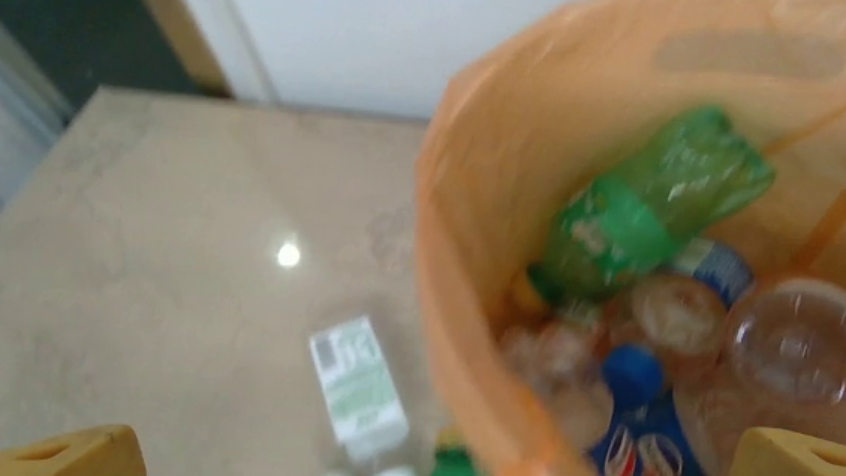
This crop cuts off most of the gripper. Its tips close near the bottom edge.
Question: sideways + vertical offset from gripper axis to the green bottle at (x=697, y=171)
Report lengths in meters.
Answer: right 0.137m, down 0.033m

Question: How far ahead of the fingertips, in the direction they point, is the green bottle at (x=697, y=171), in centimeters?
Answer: ~22.8cm

